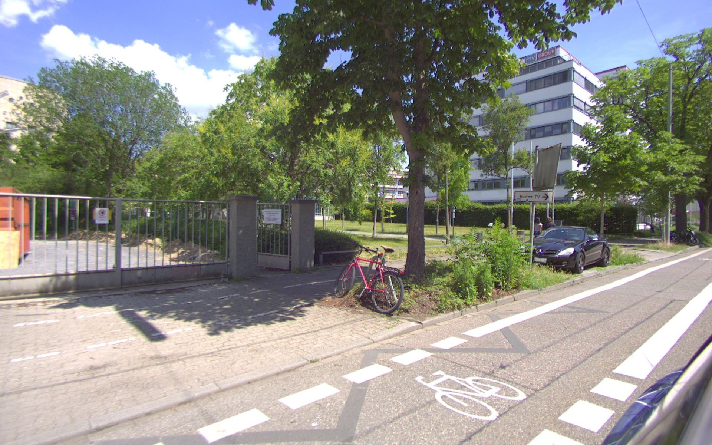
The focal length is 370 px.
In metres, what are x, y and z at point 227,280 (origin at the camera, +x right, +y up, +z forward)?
(-2.83, -1.38, 8.41)

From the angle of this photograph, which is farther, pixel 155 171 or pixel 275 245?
pixel 155 171

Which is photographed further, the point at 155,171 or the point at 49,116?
the point at 49,116

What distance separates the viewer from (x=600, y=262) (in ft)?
41.4

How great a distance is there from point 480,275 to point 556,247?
13.5 ft

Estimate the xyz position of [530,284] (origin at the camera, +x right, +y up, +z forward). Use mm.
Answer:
(3984, -1427, 8183)

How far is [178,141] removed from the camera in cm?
2147

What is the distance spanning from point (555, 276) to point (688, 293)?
2.44 m

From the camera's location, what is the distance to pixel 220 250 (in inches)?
342

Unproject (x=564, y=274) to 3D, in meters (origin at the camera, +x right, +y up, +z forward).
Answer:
(5.66, -1.43, 9.77)

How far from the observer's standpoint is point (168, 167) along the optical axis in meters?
26.4

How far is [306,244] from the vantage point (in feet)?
32.6

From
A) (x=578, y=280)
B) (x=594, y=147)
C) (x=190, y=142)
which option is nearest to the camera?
(x=578, y=280)

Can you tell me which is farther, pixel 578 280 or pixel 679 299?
pixel 578 280

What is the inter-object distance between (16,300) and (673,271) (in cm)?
1602

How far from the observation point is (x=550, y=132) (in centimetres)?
4659

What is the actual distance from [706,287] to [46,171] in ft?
162

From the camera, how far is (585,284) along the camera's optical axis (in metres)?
8.89

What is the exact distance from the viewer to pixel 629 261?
13.0 m

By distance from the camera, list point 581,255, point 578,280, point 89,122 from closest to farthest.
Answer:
point 578,280 < point 581,255 < point 89,122

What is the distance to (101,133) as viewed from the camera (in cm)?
2999

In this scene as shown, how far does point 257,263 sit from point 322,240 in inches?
77.8

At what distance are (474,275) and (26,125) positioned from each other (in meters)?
37.4
